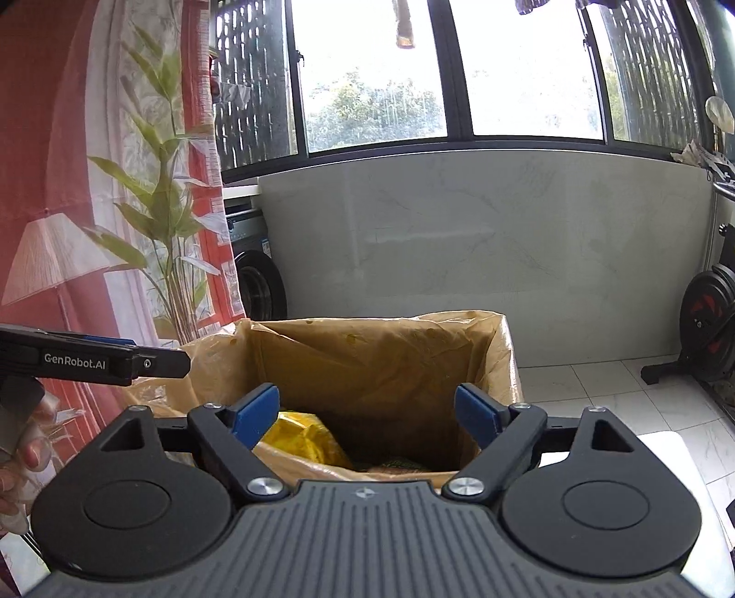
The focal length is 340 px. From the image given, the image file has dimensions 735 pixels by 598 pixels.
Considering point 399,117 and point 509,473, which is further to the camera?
point 399,117

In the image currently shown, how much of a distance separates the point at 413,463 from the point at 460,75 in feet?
5.120

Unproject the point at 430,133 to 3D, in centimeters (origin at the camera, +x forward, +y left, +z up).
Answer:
(139.8, -29.2, 77.3)

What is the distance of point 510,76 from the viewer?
47.71 inches

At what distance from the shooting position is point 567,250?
50.79 inches

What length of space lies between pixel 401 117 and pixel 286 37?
0.758 m

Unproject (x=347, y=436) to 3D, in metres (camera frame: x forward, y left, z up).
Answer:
(0.388, 0.021, -0.156)

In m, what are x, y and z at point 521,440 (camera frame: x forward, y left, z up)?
(0.072, -0.037, -0.032)

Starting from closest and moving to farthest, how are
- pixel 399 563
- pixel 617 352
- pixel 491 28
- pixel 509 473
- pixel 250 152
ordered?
1. pixel 399 563
2. pixel 509 473
3. pixel 491 28
4. pixel 617 352
5. pixel 250 152

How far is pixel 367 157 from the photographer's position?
4.695 feet

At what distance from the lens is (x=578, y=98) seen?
45.71 inches

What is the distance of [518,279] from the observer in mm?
1386

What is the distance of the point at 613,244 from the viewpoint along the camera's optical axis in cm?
122.5

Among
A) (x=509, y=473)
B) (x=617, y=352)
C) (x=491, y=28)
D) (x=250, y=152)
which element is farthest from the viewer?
(x=250, y=152)

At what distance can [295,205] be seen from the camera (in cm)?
149.3

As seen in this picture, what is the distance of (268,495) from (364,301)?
5.012ft

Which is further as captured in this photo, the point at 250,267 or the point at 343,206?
the point at 343,206

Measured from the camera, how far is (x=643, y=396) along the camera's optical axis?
42.81 inches

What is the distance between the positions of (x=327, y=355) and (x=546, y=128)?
151.1 cm

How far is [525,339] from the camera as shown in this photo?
1.471m

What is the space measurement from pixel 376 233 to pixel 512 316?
2.326 ft

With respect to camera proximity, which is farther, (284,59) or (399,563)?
(284,59)

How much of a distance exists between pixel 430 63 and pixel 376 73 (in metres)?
0.255
